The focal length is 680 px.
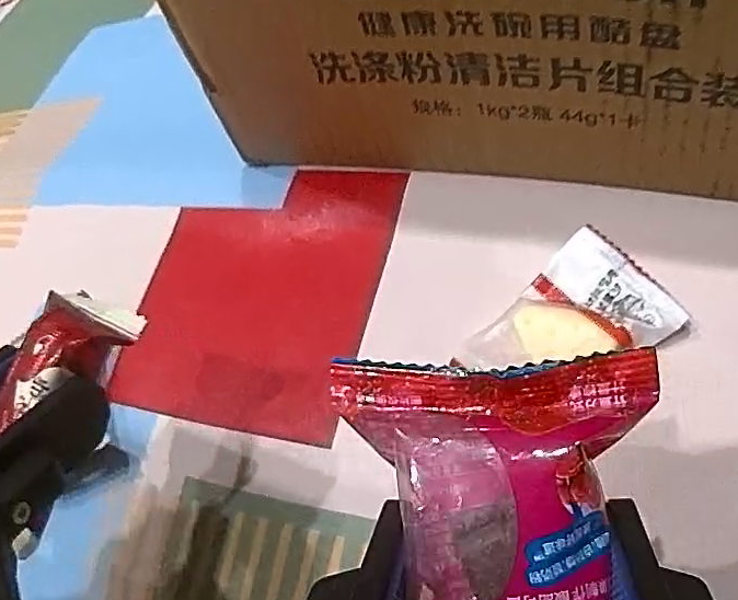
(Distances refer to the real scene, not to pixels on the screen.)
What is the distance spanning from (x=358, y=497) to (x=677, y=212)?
13.6 cm

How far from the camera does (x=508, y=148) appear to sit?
215 mm

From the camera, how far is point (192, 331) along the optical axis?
0.238 meters

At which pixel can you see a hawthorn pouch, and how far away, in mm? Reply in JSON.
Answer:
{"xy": [498, 526], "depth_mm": 105}

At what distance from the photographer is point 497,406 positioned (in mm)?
109

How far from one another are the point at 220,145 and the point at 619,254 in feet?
0.581

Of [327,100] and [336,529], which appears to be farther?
[327,100]

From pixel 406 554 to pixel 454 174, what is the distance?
6.27 inches

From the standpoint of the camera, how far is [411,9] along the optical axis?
175 mm

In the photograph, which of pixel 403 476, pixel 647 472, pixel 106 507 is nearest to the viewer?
pixel 403 476

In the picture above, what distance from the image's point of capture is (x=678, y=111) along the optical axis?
174 millimetres

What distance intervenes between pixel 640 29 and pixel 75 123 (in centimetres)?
30.1

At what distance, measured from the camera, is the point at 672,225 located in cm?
20.3

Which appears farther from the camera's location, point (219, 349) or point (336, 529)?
point (219, 349)

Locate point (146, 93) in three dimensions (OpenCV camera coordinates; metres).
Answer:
(-0.120, -0.107, 0.332)

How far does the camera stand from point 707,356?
0.178 meters

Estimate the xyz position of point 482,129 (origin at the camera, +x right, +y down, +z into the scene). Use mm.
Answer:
(35, -55, 211)

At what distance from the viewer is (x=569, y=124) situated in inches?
7.69
